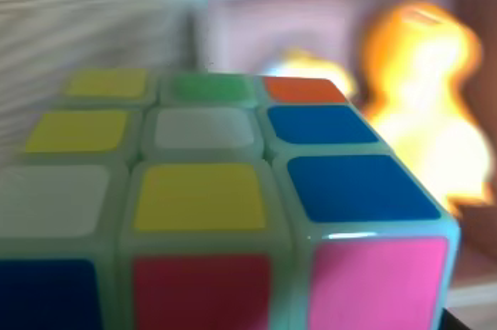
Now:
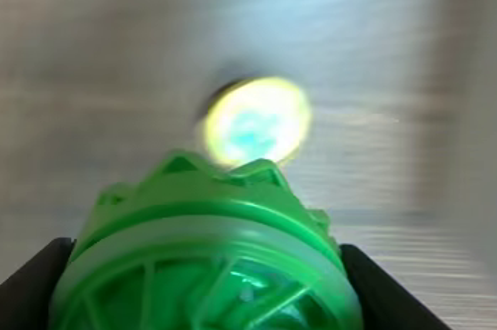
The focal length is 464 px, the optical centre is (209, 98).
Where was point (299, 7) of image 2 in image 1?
hidden
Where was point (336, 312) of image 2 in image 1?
moved
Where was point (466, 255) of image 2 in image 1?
hidden
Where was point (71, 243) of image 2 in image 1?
on the gripper
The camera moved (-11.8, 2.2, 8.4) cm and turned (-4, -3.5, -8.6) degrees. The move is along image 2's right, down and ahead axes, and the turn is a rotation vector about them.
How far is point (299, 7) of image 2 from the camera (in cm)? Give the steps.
Same point in image 1: hidden, so can't triangulate
Estimated depth ≈ 25.5 cm
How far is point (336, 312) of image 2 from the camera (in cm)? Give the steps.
Same point in image 1: it moved, so can't triangulate
Estimated depth ≈ 7.3 cm
